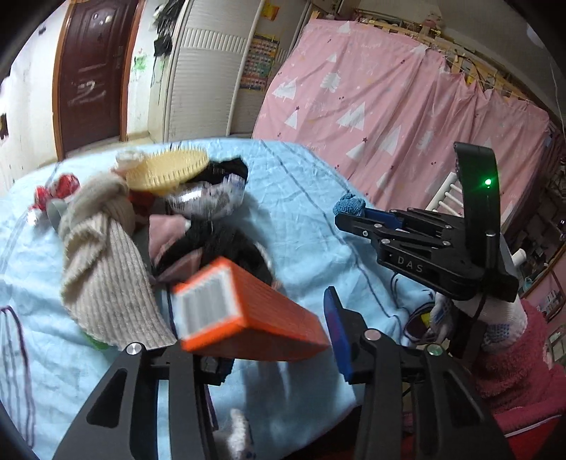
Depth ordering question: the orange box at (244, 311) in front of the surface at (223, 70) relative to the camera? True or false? True.
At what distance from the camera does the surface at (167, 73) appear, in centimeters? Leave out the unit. 122
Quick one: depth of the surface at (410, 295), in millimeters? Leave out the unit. 188
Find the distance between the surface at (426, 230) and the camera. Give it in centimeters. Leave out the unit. 19
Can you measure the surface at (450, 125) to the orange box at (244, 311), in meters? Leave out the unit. 1.48
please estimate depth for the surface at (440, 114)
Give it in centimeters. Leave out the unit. 88
